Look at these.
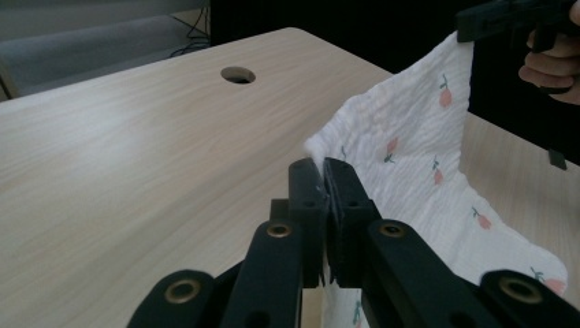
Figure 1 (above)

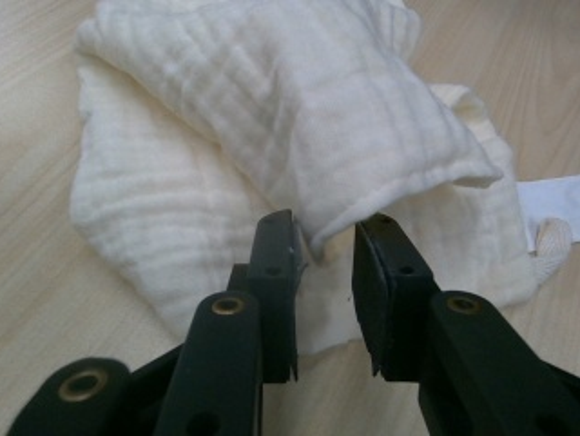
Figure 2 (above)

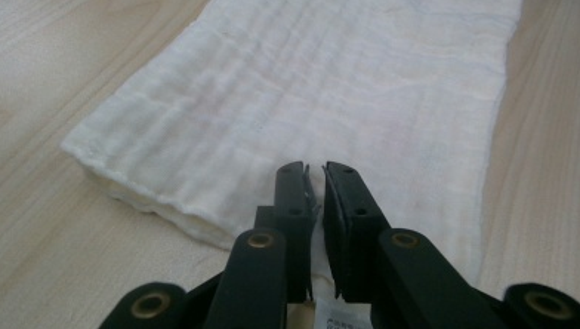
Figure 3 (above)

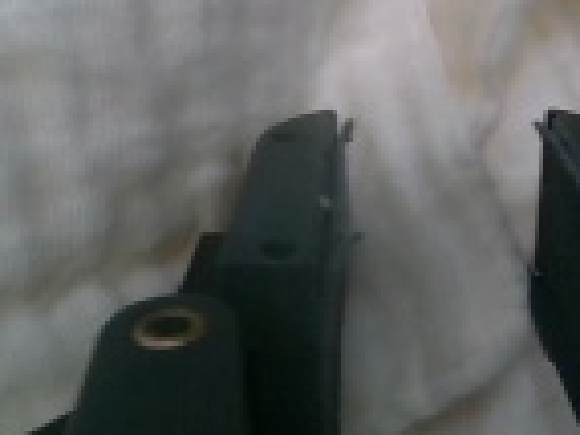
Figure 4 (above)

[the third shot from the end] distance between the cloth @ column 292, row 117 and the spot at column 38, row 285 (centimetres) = 9
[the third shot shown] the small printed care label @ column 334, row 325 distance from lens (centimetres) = 9
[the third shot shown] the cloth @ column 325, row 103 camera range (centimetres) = 12
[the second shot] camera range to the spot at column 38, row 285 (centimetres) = 12
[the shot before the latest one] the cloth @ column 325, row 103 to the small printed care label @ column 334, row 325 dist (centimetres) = 8
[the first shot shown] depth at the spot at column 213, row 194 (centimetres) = 27
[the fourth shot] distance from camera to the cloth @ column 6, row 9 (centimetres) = 9
